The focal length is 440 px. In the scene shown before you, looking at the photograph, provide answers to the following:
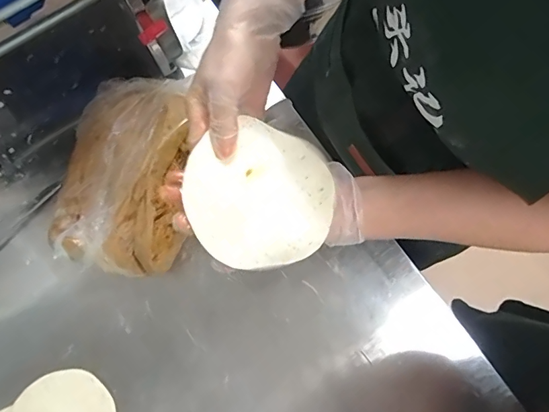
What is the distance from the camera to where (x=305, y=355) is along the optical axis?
575mm

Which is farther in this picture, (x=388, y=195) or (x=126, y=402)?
(x=126, y=402)

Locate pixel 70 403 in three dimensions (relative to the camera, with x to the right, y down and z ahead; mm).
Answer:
(-258, 248, 547)

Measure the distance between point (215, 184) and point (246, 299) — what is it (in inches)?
10.09

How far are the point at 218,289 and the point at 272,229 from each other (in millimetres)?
234

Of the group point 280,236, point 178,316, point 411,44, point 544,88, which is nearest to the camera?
point 544,88

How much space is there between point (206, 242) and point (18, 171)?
38.5cm

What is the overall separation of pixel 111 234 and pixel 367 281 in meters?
0.33

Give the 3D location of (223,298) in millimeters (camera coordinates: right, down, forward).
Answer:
(-69, 122, 582)

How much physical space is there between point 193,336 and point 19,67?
1.536ft

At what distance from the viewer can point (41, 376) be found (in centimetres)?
55.2

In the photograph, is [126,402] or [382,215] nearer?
[382,215]

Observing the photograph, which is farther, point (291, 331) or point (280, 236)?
point (291, 331)

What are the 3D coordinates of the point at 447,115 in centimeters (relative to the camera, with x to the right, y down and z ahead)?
(12.2, -6.4, 31.3)

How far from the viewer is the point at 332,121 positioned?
51.0 cm

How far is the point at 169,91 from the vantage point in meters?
0.55

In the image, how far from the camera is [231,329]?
0.58 m

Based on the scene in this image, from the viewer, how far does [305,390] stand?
1.850 ft

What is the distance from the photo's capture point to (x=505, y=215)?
36.4 centimetres

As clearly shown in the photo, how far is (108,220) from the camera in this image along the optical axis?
0.50 metres

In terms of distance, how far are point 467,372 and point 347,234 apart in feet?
1.03

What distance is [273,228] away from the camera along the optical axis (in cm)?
38.1

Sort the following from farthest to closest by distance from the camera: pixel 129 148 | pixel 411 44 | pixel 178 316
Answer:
1. pixel 178 316
2. pixel 129 148
3. pixel 411 44
